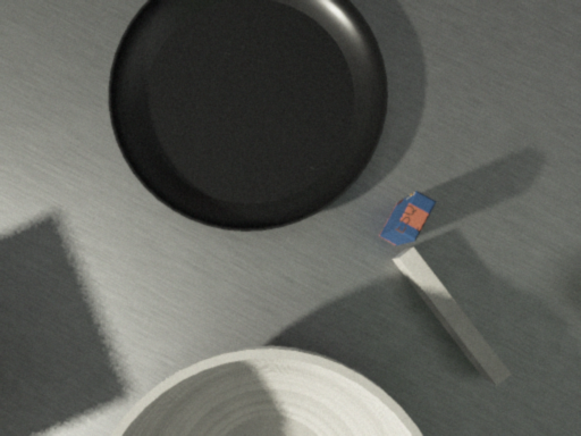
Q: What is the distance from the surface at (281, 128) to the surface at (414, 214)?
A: 9 centimetres.
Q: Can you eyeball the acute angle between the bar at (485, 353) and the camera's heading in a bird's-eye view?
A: 37 deg.
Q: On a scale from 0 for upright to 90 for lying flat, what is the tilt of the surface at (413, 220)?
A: 90 deg.
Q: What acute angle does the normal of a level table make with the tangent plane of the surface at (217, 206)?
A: 63 deg.
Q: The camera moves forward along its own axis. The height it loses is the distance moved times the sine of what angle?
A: 85 deg.
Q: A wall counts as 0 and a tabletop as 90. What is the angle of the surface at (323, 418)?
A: 56 deg.
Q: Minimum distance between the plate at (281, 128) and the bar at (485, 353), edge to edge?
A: 4 centimetres.
